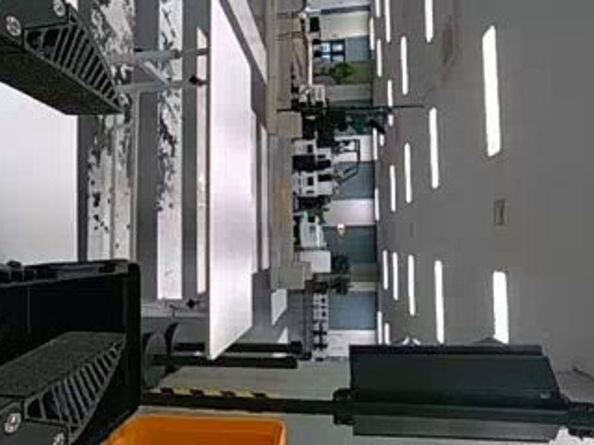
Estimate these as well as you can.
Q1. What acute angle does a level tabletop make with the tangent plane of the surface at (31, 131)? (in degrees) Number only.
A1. 0

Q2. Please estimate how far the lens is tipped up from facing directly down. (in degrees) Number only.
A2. 83

